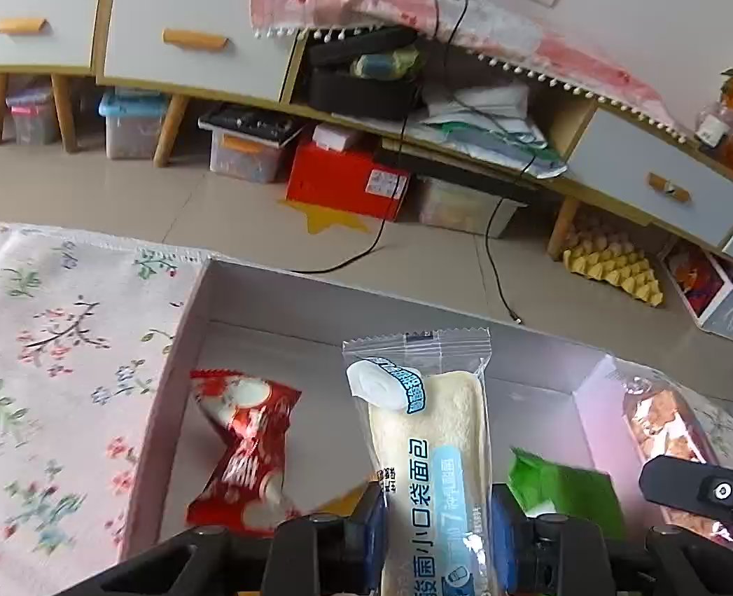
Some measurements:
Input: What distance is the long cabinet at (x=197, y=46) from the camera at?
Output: The image puts the long cabinet at (x=197, y=46) at a depth of 80.7 cm.
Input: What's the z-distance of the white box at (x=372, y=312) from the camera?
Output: Along the camera's viewing axis, the white box at (x=372, y=312) is 28.3 cm out.
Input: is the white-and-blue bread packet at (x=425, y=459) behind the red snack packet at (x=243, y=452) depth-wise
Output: no
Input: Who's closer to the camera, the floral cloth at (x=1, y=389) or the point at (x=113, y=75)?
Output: Of the point at (x=113, y=75) and the floral cloth at (x=1, y=389), the one nearer the lens is the floral cloth at (x=1, y=389).
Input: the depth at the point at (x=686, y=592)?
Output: In camera coordinates, the point at (x=686, y=592) has a depth of 5.7 cm.
